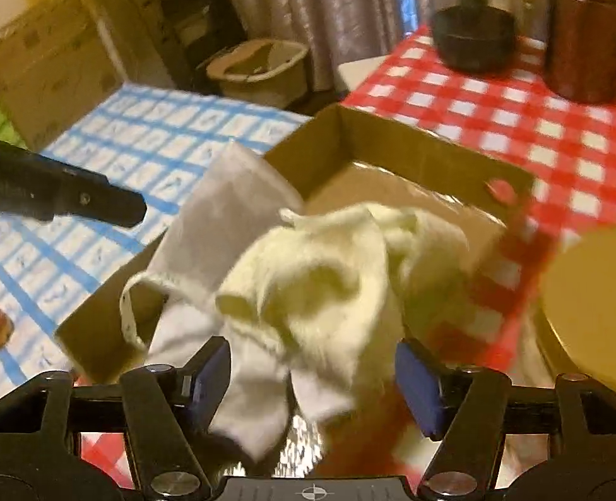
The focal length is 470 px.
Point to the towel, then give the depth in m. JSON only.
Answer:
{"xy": [315, 278], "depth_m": 0.259}

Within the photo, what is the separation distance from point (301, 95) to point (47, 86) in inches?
43.27

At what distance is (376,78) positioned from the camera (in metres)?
0.594

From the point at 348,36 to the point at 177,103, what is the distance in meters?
0.868

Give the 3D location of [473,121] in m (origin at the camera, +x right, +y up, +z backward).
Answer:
(0.188, 0.145, -0.498)

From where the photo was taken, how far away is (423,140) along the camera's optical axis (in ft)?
1.310

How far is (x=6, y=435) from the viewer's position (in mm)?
65

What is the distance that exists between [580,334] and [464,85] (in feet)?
1.505

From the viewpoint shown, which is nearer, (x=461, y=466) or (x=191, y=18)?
(x=461, y=466)

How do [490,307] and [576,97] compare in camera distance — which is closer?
[490,307]

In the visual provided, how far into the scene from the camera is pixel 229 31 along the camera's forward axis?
2.120 metres

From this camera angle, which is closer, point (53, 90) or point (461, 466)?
point (461, 466)

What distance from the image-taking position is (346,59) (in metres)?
1.882

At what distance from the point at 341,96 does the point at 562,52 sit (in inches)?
63.32

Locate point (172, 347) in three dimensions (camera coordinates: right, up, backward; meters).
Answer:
(-0.101, -0.073, -0.339)

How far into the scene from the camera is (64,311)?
81.1 cm

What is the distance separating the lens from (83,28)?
4.196 feet

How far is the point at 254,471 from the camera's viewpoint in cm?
28.4
